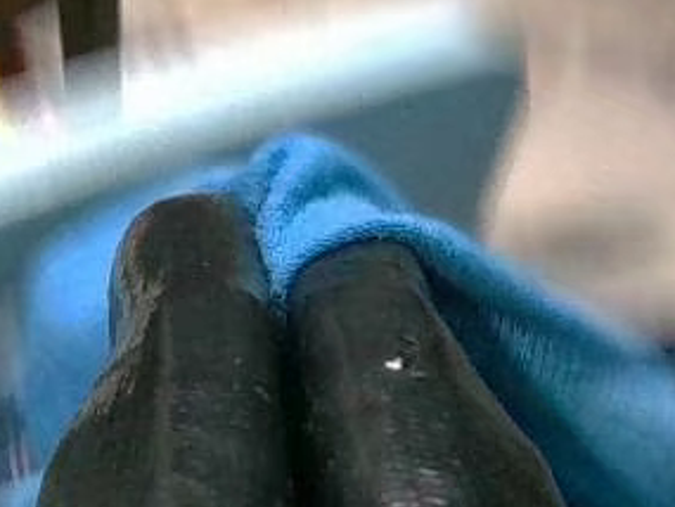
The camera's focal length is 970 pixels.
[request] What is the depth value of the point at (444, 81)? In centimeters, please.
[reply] 36.7 cm.
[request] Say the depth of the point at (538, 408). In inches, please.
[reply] 3.7 in.
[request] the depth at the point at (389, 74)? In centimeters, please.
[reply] 34.5 cm.
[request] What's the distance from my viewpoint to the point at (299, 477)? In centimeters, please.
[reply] 6.6 cm.
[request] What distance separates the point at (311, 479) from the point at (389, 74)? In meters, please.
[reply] 0.292 m.
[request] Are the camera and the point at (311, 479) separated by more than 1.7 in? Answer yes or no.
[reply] Yes.
